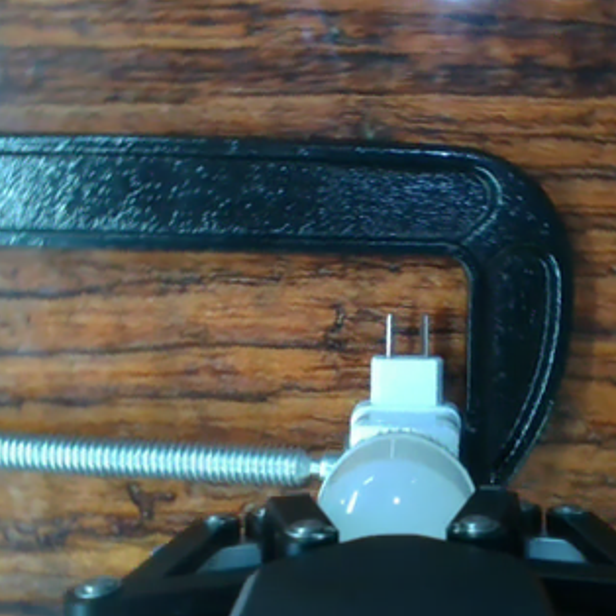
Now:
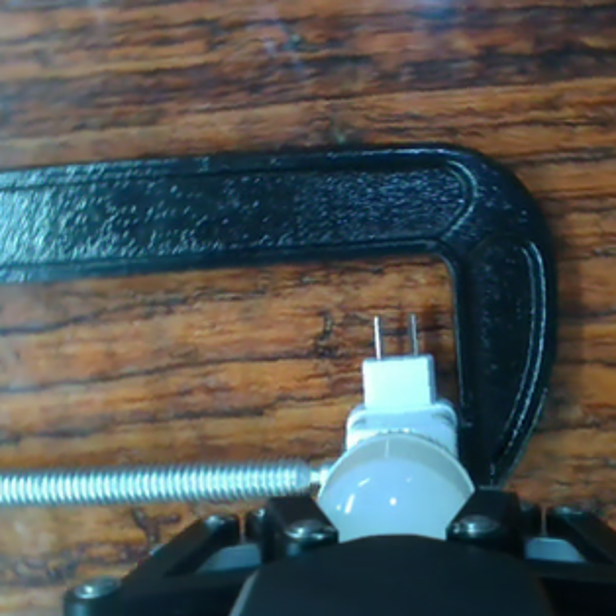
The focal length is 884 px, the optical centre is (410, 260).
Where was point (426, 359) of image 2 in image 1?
[436, 362]
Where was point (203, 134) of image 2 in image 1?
[233, 117]
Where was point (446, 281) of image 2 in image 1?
[462, 285]
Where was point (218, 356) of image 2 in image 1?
[228, 338]
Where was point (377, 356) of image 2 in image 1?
[387, 353]
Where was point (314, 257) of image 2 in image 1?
[334, 250]
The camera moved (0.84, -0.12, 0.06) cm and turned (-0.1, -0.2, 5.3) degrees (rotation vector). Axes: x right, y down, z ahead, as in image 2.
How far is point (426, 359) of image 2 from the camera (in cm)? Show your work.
In image 1: (436, 362)
Lens distortion: small
Corrected for the turn = (436, 362) rotated by (0.1, 0.2, -5.3) degrees = (448, 357)
Disparity in x = 448 − 426 = 22 px
Pixels from centre = 448 − 410 = 38 px
Depth = (focal length × move right − pixels from centre × move ahead) / disparity = (884 × 0.84 − 38 × 0.06) / 22 = (742.56 − 2.28) / 22 = 740.28 / 22 = 33.6 cm
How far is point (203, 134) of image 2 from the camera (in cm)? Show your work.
In image 1: (233, 117)
Lens distortion: small
Corrected for the turn = (233, 117) rotated by (0.1, 0.2, -5.3) degrees = (224, 132)
Disparity in x = 224 − 203 = 21 px
Pixels from centre = 224 − 410 = -186 px
Depth = (focal length × move right − pixels from centre × move ahead) / disparity = (884 × 0.84 − (-186) × 0.06) / 21 = (742.56 − (-11.16)) / 21 = 753.72 / 21 = 35.9 cm
